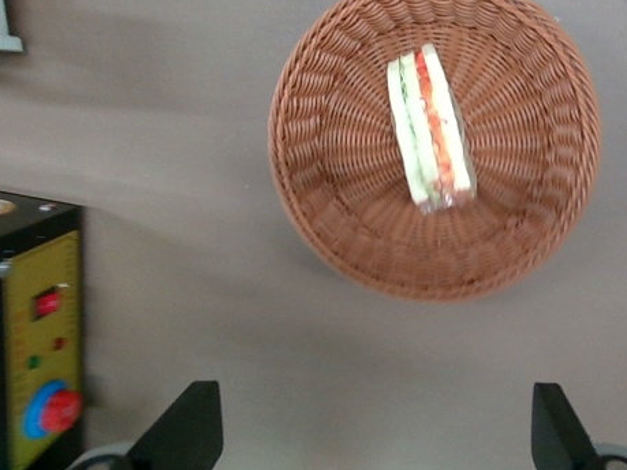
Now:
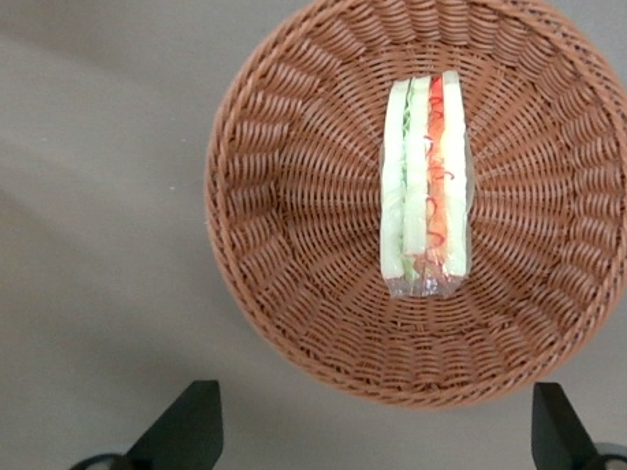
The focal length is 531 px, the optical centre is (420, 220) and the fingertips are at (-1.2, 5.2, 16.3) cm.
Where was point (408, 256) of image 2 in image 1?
[428, 183]
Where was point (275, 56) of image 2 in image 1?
[298, 69]
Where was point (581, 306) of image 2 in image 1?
[568, 194]
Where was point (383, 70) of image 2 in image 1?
[377, 56]
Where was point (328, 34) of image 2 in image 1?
[331, 42]
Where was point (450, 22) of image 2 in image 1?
[417, 8]
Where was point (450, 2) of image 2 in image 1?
out of view
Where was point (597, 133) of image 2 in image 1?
[547, 60]
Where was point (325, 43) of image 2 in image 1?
[331, 49]
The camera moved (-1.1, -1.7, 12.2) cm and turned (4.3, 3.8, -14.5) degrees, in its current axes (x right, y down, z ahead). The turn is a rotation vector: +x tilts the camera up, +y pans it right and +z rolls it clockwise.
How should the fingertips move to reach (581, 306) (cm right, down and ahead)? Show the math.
Match in image 1: (568, 194)
Lens distortion: small
Corrected for the turn = (568, 194) rotated by (-4.3, -3.8, 14.5) degrees = (528, 267)
Disparity in x = 528 − 581 = -53 px
Pixels from centre = 528 − 420 = 108 px
Depth = (focal length × move right − pixels from centre × move ahead) / disparity = (531 × (-1.1) − 108 × 12.2) / (-53) = (-584.1 − 1317.6) / (-53) = -1901.7 / (-53) = 35.9 cm
Right of the camera = (x − centre x) × depth / focal length = (581 − 420) × 35.9 / 531 = 10.9 cm
Down from the camera = (y − centre y) × depth / focal length = (306 − 220) × 35.9 / 531 = 5.8 cm
Offset = (right, down, depth) − fingertips = (10.9, 5.8, 35.9) − (-1.2, 5.2, 16.3) = (12.1, 0.6, 19.6) cm
Between the fingers? no
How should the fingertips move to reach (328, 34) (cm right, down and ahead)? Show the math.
Match in image 1: (331, 42)
Lens distortion: small
Corrected for the turn = (331, 42) rotated by (-4.3, -3.8, 14.5) degrees = (339, 63)
Disparity in y = 63 − 34 = 29 px
Pixels from centre = 63 − 220 = -157 px
Depth = (focal length × move down − pixels from centre × move ahead) / disparity = (531 × (-1.7) − (-157) × 12.2) / 29 = (-902.7 − (-1915.4)) / 29 = 1012.7 / 29 = 34.9 cm
Right of the camera = (x − centre x) × depth / focal length = (328 − 420) × 34.9 / 531 = -6.0 cm
Down from the camera = (y − centre y) × depth / focal length = (34 − 220) × 34.9 / 531 = -12.2 cm
Offset = (right, down, depth) − fingertips = (-6.0, -12.2, 34.9) − (-1.2, 5.2, 16.3) = (-4.8, -17.4, 18.6) cm
Between the fingers? no
